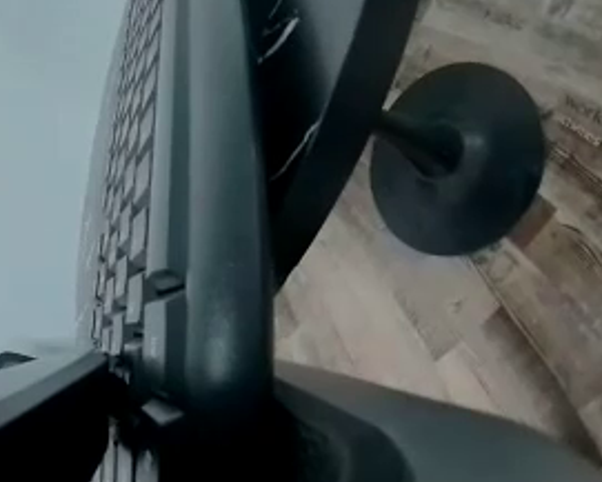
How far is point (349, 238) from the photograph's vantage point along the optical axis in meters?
1.063

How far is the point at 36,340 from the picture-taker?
1244mm

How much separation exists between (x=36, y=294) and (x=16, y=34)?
100.6cm

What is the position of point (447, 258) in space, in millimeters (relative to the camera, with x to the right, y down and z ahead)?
(355, 46, 865)

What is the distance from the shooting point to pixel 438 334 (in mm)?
861

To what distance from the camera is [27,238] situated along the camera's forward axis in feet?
2.823

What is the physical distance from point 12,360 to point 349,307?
135.6cm

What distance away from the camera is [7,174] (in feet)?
2.249

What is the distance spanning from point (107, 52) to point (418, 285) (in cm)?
96.4

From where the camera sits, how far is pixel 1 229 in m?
0.788

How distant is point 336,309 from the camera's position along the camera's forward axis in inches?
42.34

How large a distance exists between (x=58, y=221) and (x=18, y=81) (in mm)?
483

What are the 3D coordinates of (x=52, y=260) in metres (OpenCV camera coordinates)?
(-0.857, 0.099, 0.971)

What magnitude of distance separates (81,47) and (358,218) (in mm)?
892

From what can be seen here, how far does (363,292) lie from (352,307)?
0.058m

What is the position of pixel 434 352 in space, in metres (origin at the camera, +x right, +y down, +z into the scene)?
(0.331, 0.266, 0.862)

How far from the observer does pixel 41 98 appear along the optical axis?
1.995 ft

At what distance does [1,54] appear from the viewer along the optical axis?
486 mm
